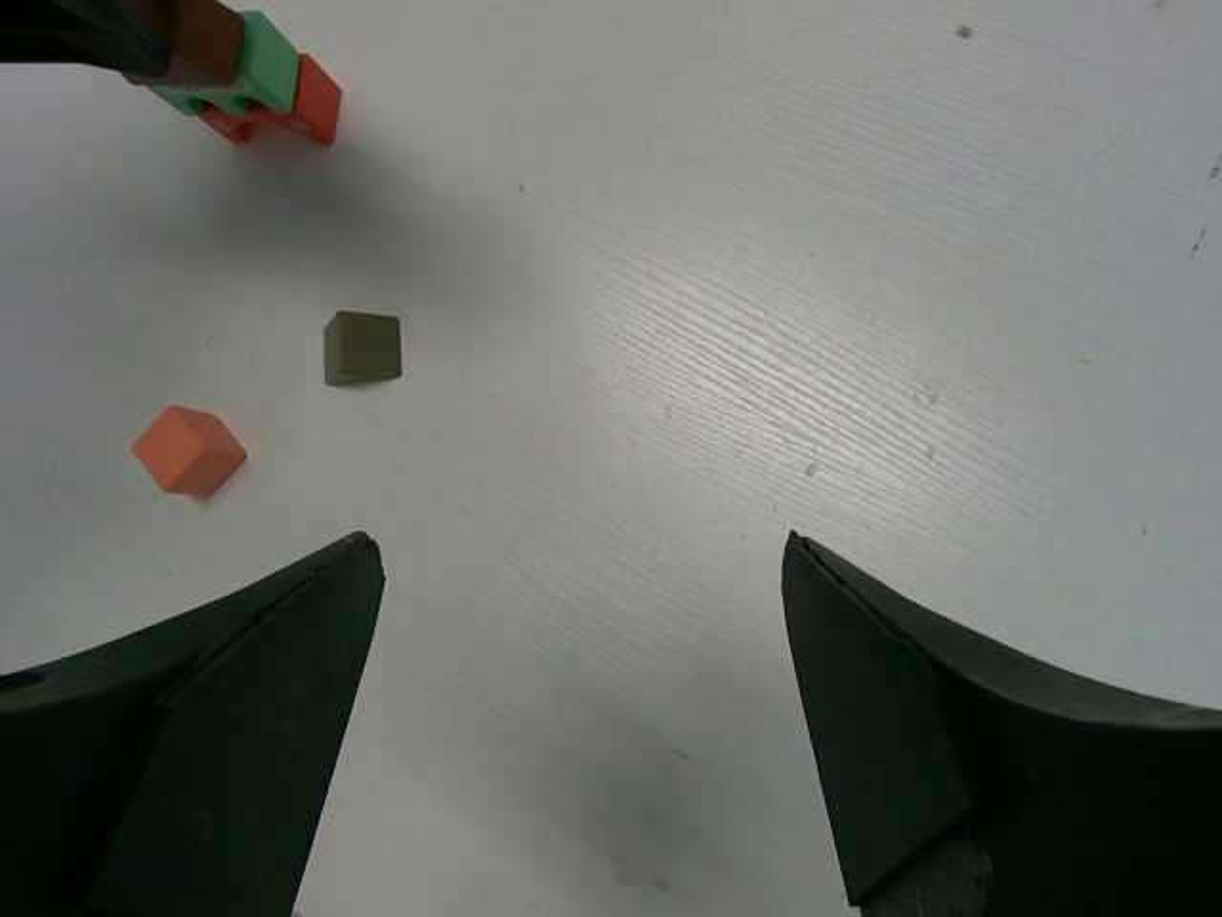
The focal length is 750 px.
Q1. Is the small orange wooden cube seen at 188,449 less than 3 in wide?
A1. yes

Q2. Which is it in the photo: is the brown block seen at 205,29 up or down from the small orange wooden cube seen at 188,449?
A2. up

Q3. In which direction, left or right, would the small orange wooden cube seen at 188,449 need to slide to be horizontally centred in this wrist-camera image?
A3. right

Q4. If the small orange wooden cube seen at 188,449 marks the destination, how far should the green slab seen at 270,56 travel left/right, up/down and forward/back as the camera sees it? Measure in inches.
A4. left: 1.7, then down: 6.8, then forward: 0.5

